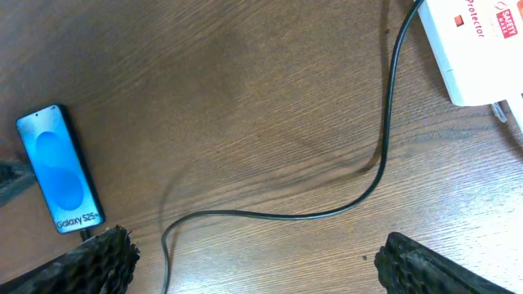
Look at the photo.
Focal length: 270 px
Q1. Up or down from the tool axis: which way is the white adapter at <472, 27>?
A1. Go up.

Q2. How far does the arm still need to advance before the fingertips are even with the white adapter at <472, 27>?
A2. About 12.2 centimetres.

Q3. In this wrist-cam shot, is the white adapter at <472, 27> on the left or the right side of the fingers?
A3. Right, I think.

